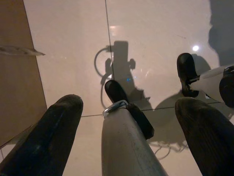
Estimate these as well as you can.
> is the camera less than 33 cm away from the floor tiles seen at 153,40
no
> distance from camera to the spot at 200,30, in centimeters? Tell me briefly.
From where the picture was taken, the spot at 200,30 is about 58 cm away.
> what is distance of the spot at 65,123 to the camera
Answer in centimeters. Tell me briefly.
Seen from the camera, the spot at 65,123 lies at a depth of 7 cm.
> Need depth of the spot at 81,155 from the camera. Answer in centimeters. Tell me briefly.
Seen from the camera, the spot at 81,155 lies at a depth of 68 cm.
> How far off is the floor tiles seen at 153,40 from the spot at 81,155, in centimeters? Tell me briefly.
Going straight from the spot at 81,155 to the floor tiles seen at 153,40 covers 59 cm.
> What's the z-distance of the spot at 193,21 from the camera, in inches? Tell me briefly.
The range from the camera to the spot at 193,21 is 22 in.
